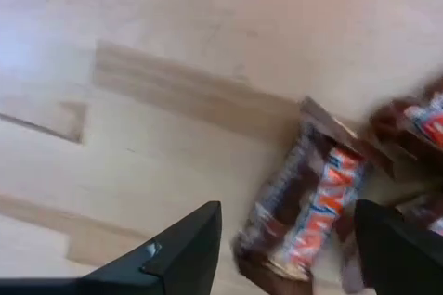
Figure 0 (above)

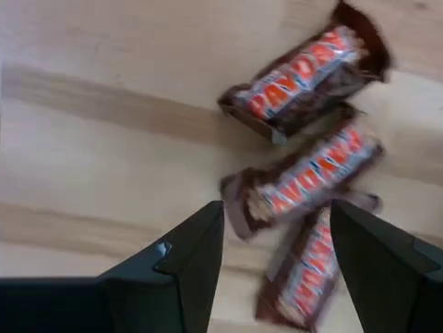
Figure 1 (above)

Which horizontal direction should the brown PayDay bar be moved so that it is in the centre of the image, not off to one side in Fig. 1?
left

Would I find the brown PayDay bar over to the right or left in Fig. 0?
right

